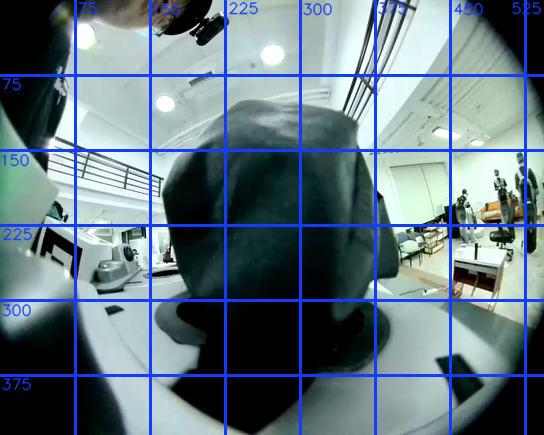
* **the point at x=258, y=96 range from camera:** 3.0 m.
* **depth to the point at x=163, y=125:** 3.1 m.
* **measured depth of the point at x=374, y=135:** 1.6 m.
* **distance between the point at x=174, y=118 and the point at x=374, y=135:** 5.5 m.
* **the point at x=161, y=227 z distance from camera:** 3.7 m.
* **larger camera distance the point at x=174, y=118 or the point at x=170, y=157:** The point at x=170, y=157.
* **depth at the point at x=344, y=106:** 2.2 m.
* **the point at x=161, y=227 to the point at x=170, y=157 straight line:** 2.6 m.
